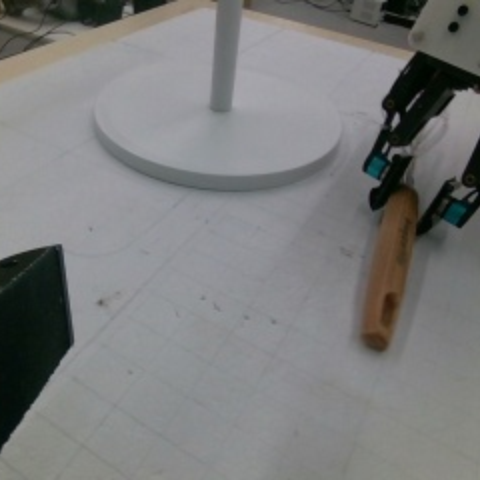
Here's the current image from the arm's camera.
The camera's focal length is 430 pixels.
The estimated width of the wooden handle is 1.9 centimeters.
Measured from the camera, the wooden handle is 25.7 centimeters away.
